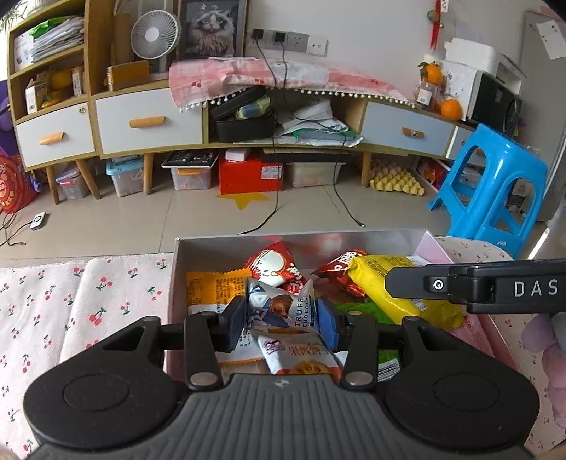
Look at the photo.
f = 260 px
Could you estimate how far the blue plastic stool is from the camera? Don't guess: give 'NOT_FOUND' if it isn't shown.
Answer:
62.5 cm.
Find the depth of the spot at (164, 305).
Answer:
19.6 cm.
Give a pixel on a cherry-print cloth, and its distance along the optical axis in centimetres. Don't guess: give 'NOT_FOUND' if it isn't shown.
Answer:
(71, 301), 17.8 cm
At what distance from the camera does the silver-lined open box at (212, 248) appear? Don't guess: give 'NOT_FOUND' if it isn't shown.
Answer:
20.1 cm.
Locate a small white-and-blue truffle chocolate packet with one point. Don't guess: give 'NOT_FOUND' if it isn't shown.
Answer:
(287, 308)
the spot at (110, 148) further than 40 cm from cam
(yes/no)
Answer:
Yes.
